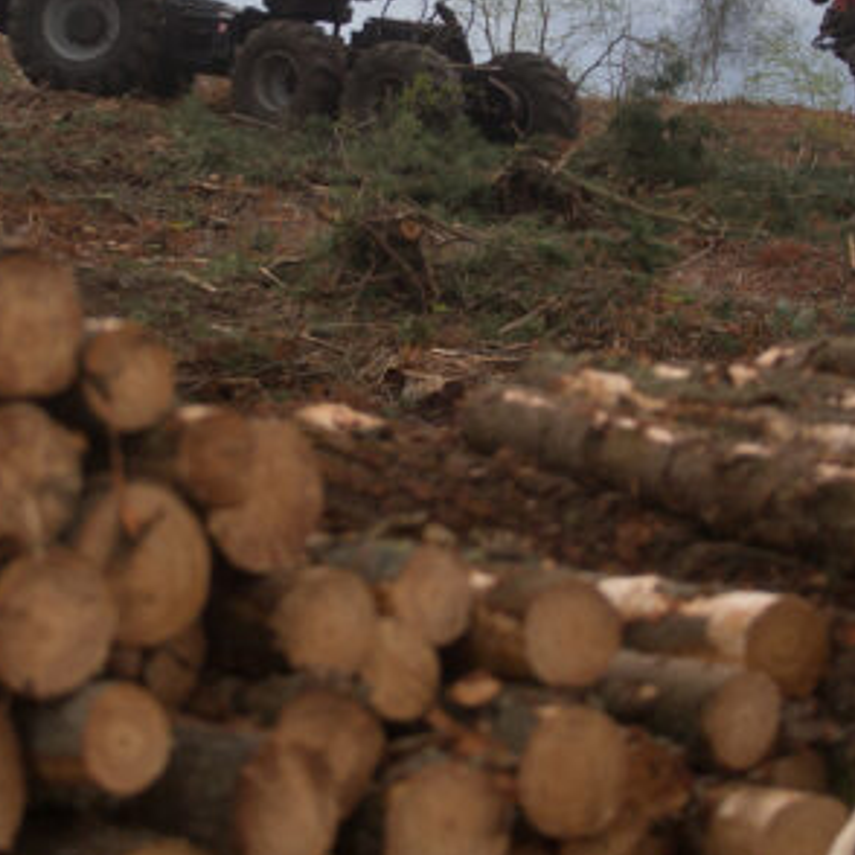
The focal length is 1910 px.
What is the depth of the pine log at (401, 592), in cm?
385.2
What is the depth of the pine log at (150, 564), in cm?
352.9
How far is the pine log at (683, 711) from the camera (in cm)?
381.6
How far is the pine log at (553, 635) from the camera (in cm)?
384.4
